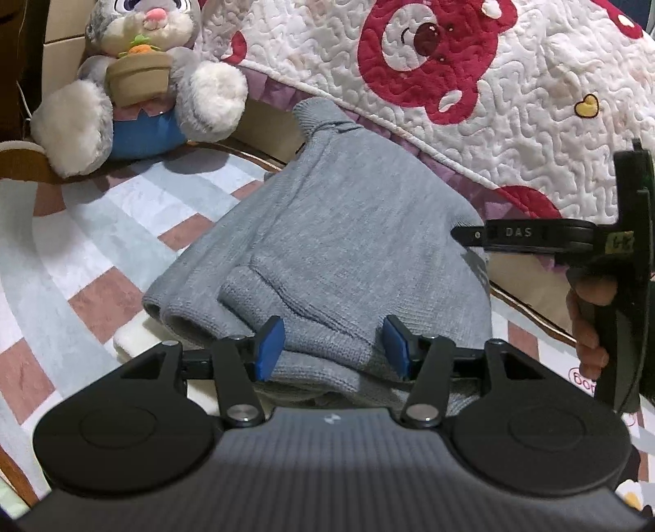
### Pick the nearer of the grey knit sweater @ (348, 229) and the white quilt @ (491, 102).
grey knit sweater

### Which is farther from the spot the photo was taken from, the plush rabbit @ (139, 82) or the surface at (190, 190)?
surface at (190, 190)

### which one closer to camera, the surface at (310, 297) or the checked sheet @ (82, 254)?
surface at (310, 297)

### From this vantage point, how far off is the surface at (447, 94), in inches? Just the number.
13.9

